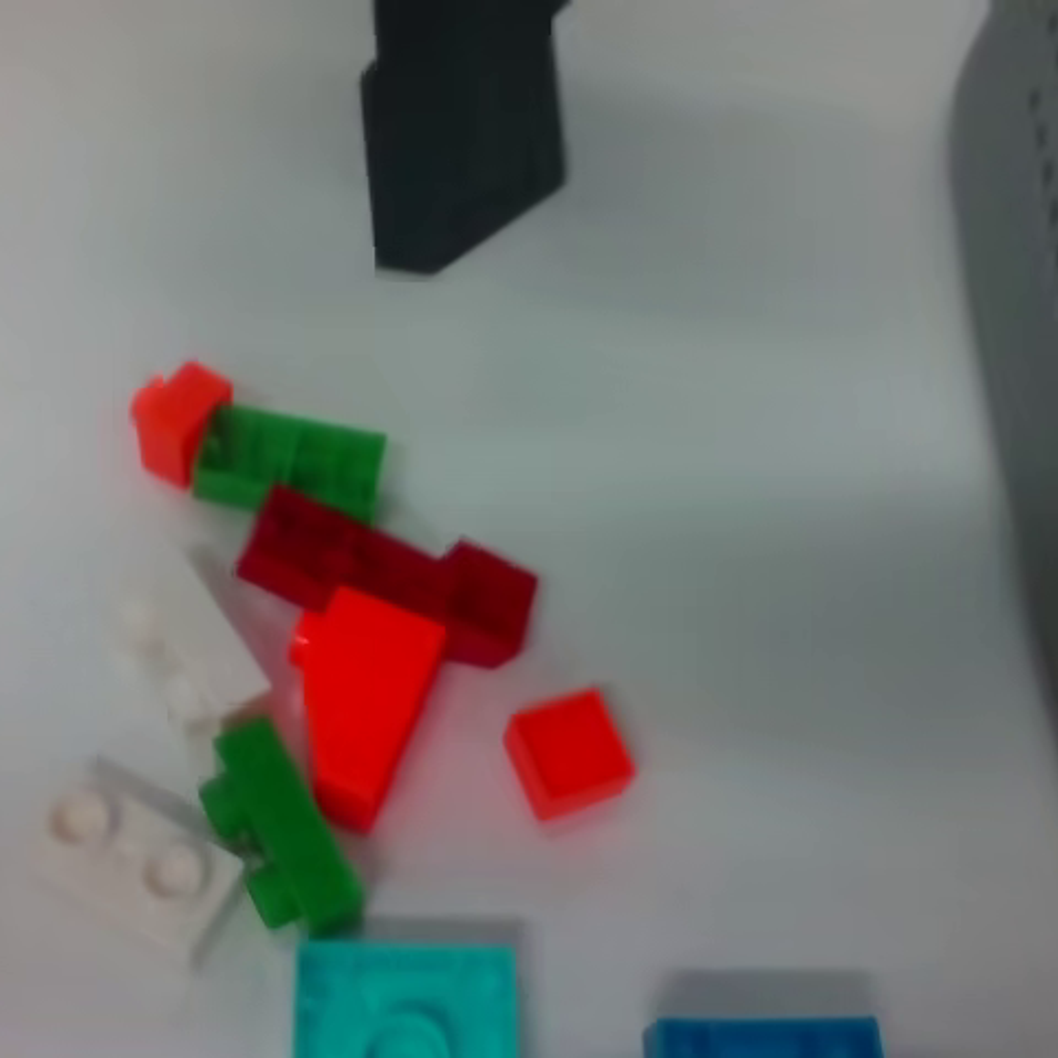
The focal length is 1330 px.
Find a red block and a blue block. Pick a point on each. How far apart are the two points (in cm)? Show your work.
Red block: pixel (565, 748), depth: about 21.3 cm
Blue block: pixel (373, 1001), depth: about 19.1 cm
Difference across the image: about 4.4 cm
Depth difference = 21.3 - 19.1 = 2.2 cm
Total distance = sqrt(difference across the image^2 + depth difference^2) = sqrt(4.4^2 + 2.2^2) = 4.9 cm
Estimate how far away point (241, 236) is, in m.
0.275
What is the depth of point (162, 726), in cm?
21.9
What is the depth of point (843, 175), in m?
0.303
